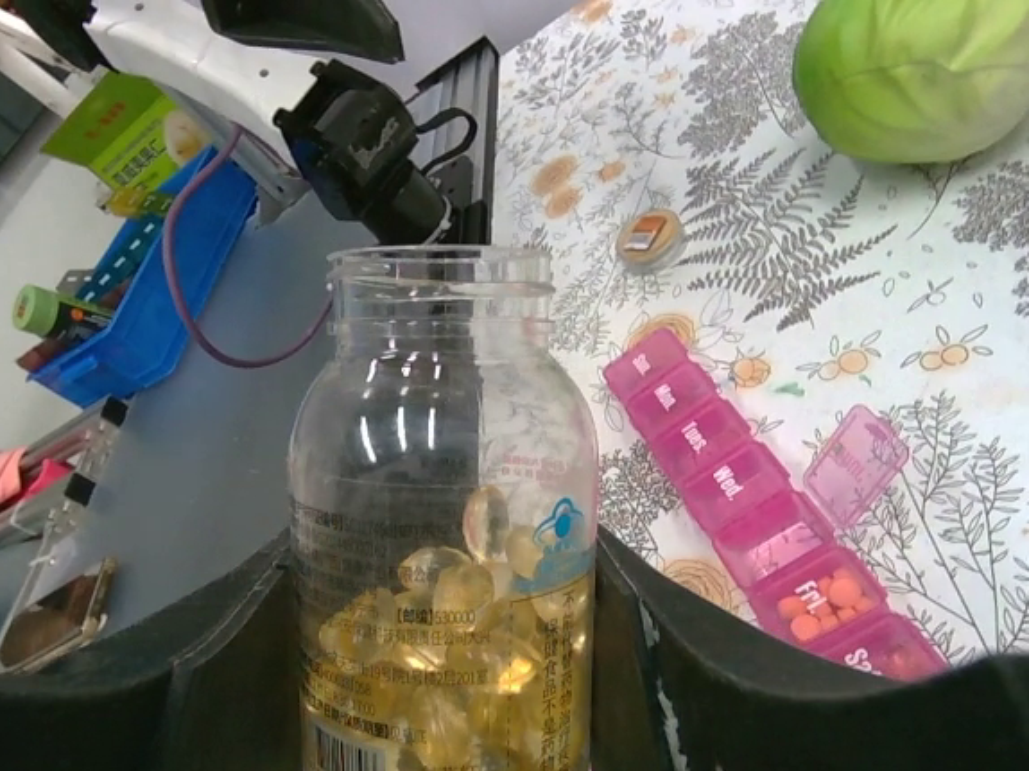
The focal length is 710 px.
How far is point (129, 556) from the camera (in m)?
0.622
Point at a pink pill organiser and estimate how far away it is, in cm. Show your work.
Pixel: (771, 529)
Edge pixels: (717, 551), (897, 436)
Size in pixels = √((897 − 717)² + (551 − 436)²) = 214 px
Physical size ≈ 7.6 cm
Distance = focal length × physical size ÷ size in pixels = 710 × 7.6 ÷ 214 = 25.2 cm
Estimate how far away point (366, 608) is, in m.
0.098
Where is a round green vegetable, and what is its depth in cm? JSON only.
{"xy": [904, 81], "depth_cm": 28.0}
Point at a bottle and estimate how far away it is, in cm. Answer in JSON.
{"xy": [445, 461], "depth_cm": 9.7}
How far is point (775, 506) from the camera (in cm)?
26.9
